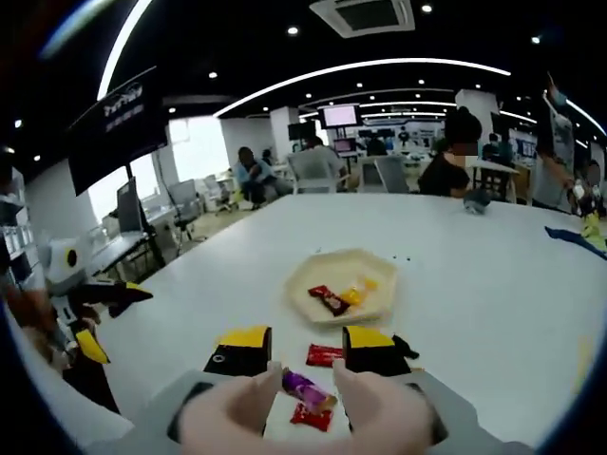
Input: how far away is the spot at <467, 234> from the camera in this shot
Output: 44.9 centimeters
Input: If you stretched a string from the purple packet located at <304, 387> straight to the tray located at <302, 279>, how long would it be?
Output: 23.5 centimeters
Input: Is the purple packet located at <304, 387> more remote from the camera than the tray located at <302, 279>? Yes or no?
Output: No
